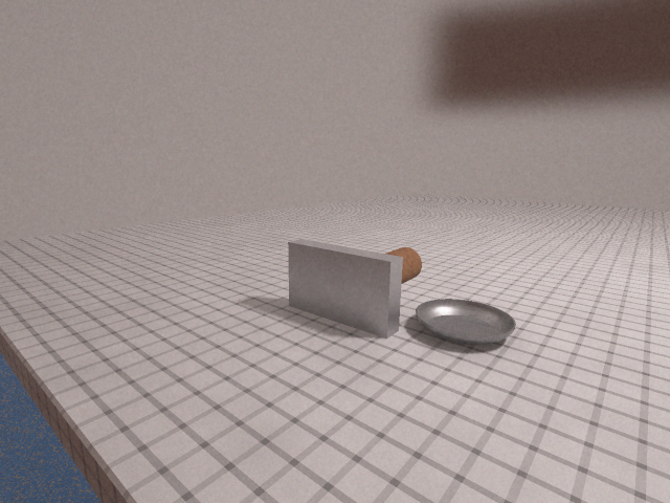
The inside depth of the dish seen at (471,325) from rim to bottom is 1.2cm.
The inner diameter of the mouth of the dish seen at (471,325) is 7.9cm.
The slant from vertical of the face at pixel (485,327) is 89 degrees.
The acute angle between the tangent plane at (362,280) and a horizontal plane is 90 degrees.
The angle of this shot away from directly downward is 77 degrees.
